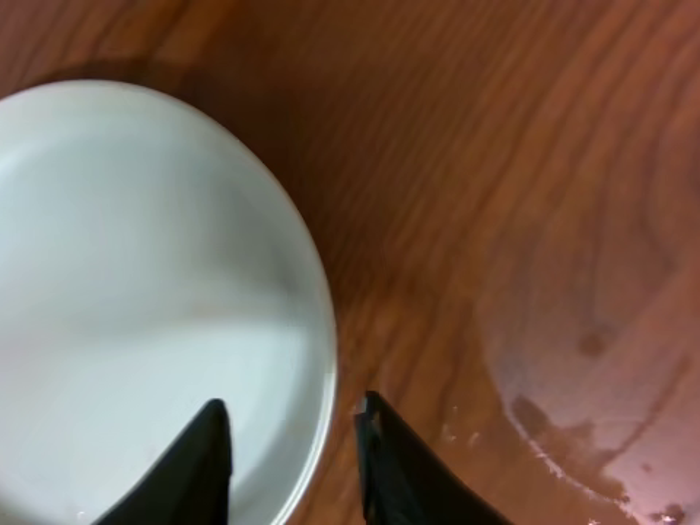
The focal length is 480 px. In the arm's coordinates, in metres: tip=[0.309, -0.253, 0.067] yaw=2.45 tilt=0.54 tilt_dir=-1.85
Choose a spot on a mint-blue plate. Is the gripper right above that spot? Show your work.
Mint-blue plate: at (83, 293)
Where the gripper would land: (326, 379)
Error right in the picture: about -0.101 m
Error up in the picture: about 0.028 m
Picture right, in the arm's axes = (cos(yaw), sin(yaw)) = (cos(2.45), sin(2.45)) = (-0.770, 0.638)
Picture up, in the arm's axes = (-sin(yaw), cos(yaw)) = (-0.638, -0.770)
Move = error right * picture right + error up * picture up = -0.101 * (-0.770, 0.638) + 0.028 * (-0.638, -0.770) = (0.060, -0.086) m
Goal = tip + move = (0.309, -0.253) + (0.060, -0.086) = (0.369, -0.339) m
Length of the move = sqrt(0.060^2 + (-0.086)^2) = 0.105 m
Lined up (within 0.02 m)? 0.105 >= 0.02, so no
